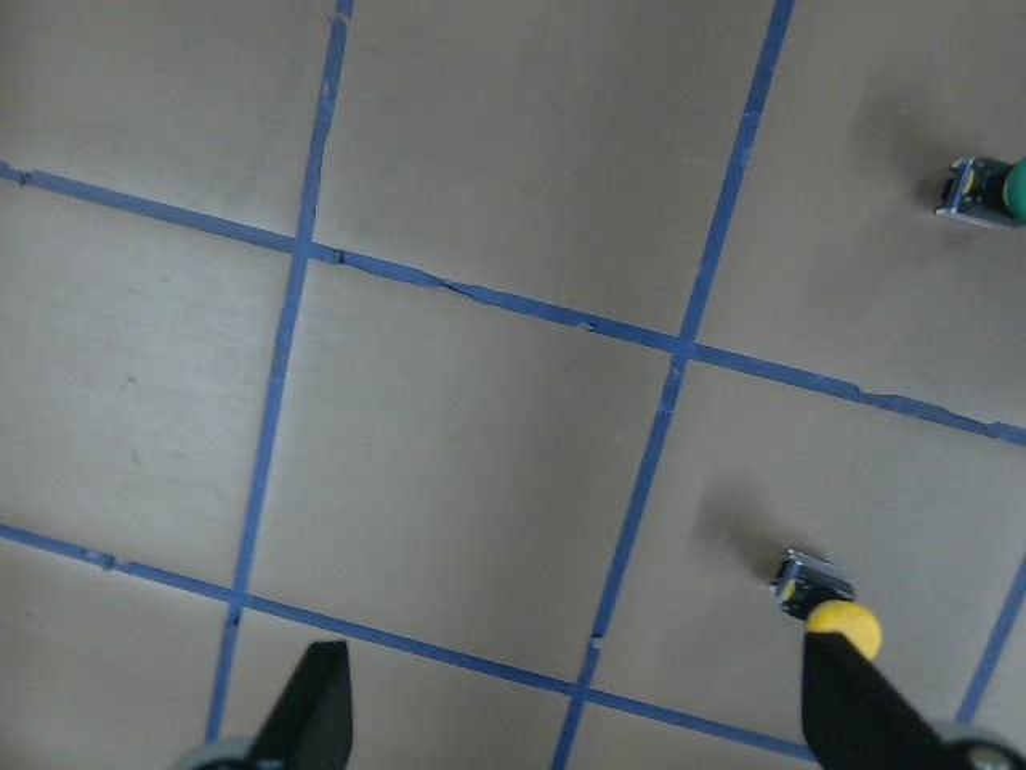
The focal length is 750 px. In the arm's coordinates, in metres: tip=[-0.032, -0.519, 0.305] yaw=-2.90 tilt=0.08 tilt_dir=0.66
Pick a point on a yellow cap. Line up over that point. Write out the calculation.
Yellow cap: pixel (850, 618)
Where the gripper would land: (573, 414)
Gap right in the picture ≈ 0.148 m
Gap up in the picture ≈ -0.102 m
Picture right, in the arm's axes = (cos(yaw), sin(yaw)) = (cos(-2.90), sin(-2.90)) = (-0.971, -0.239)
Picture up, in the arm's axes = (-sin(yaw), cos(yaw)) = (0.239, -0.971)
Move = gap right * picture right + gap up * picture up = 0.148 * (-0.971, -0.239) + (-0.102) * (0.239, -0.971) = (-0.168, 0.064) m
Goal = tip + move = (-0.032, -0.519) + (-0.168, 0.064) = (-0.200, -0.455) m
Distance to move = sqrt((-0.168)^2 + 0.064^2) = 0.180 m
Lined up already (within 0.02 m)? 0.180 >= 0.02, so no
